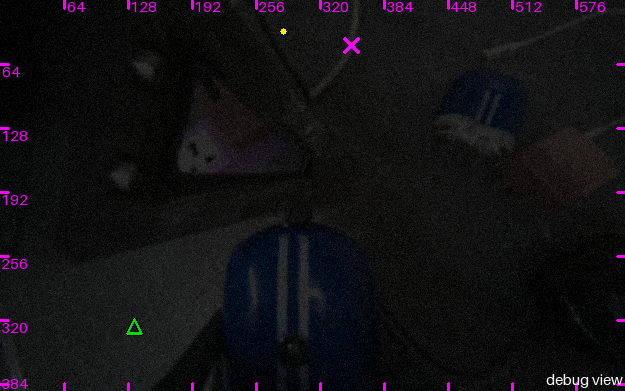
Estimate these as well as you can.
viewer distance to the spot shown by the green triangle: 180 millimeters
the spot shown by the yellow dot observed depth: 249 millimeters
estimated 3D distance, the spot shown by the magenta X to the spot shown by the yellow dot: 82 millimeters
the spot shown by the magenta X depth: 222 millimeters
